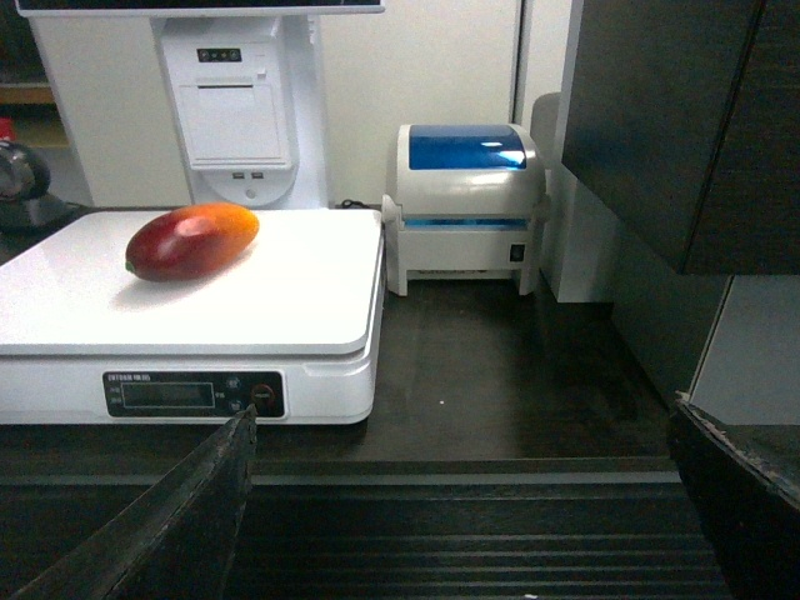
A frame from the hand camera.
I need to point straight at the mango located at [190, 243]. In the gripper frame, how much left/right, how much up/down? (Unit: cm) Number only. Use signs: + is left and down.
(18.9, 8.7)
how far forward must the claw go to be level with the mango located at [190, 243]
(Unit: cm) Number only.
29.8
